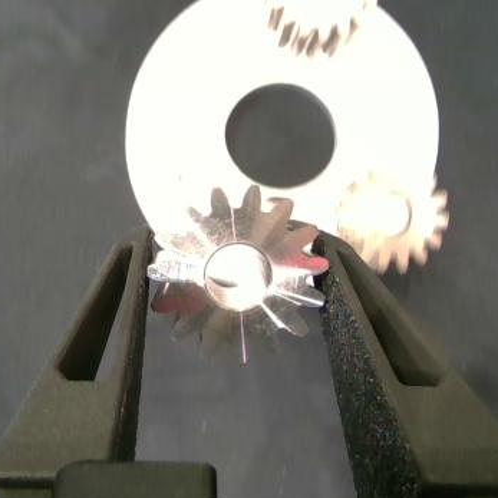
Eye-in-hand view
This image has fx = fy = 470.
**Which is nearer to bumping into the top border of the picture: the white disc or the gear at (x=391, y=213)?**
the white disc

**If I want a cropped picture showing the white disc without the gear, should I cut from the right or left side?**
right

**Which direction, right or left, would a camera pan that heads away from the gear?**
left

